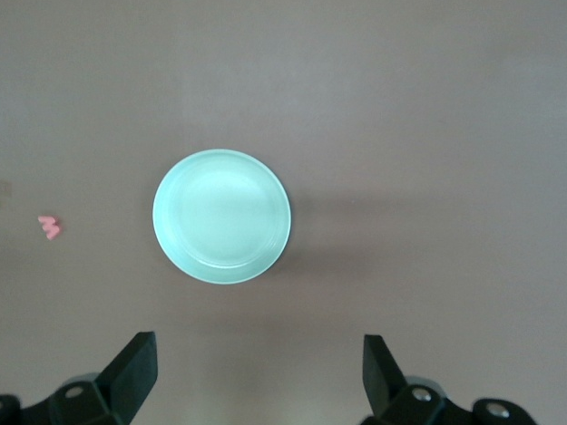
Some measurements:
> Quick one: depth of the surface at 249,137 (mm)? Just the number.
504
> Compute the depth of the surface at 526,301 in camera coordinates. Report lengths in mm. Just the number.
544
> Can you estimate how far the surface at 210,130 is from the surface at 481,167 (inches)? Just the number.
15.5
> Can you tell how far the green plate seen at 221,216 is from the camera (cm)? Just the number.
52.6
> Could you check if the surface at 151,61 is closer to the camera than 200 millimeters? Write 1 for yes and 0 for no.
0
